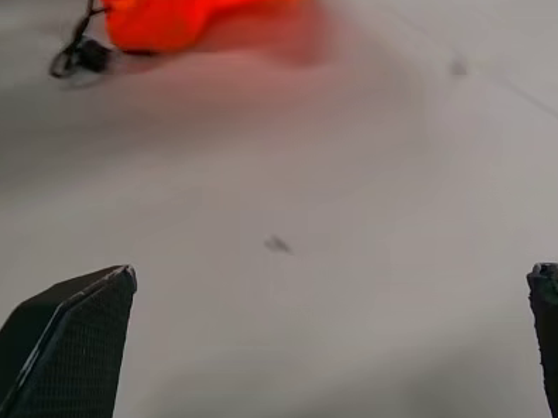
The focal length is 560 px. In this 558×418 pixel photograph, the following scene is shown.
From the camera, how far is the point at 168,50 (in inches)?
13.07

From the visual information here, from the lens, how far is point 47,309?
0.074m

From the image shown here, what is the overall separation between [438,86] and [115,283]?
0.952ft

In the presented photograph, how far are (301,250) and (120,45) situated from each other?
17.5 cm

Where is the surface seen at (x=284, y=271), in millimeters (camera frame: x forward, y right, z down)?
(207, 2, 23)

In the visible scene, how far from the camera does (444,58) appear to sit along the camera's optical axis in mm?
367

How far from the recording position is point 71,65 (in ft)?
1.018

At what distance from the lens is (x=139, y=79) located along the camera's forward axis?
30.8 cm

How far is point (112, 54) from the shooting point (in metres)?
0.325

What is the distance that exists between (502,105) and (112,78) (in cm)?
22.5

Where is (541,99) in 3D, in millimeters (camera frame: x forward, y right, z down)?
(341, 161, -67)

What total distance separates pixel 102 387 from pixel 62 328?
1.7 cm

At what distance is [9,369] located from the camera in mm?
64

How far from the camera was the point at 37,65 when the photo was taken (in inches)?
12.18

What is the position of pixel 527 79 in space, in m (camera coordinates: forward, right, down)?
(0.358, 0.159, -0.083)

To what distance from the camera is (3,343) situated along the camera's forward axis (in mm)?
68
